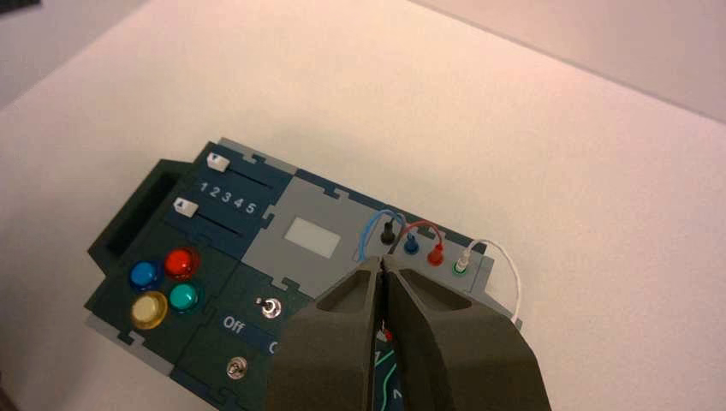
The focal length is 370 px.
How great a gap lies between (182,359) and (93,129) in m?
0.408

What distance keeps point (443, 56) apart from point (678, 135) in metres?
0.317

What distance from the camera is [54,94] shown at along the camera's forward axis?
565mm

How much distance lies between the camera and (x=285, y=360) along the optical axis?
2.78 inches

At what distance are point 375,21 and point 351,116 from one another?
0.192 metres

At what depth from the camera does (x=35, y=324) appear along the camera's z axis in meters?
0.410

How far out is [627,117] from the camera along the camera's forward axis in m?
0.468

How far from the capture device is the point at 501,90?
1.649 ft

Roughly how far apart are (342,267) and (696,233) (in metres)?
0.395

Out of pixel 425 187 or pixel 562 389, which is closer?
pixel 562 389

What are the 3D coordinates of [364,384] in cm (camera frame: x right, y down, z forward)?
(0.1, 3.4, 6.9)

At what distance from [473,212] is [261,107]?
12.78 inches

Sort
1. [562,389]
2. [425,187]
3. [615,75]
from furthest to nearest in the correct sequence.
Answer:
1. [615,75]
2. [425,187]
3. [562,389]

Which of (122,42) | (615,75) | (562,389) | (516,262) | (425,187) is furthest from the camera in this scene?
(122,42)

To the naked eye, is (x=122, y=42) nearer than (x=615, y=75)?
No

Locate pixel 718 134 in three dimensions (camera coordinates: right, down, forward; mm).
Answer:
(448, -91, 449)

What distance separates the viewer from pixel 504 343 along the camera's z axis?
7.2 centimetres

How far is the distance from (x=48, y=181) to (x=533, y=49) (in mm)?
711

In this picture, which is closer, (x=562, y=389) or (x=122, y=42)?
(x=562, y=389)

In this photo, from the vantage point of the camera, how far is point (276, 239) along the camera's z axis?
0.340 meters

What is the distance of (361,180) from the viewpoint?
1.499 ft

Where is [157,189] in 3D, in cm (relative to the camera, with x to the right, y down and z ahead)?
(-20.8, -1.9, 37.6)

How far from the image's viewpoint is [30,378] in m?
0.386
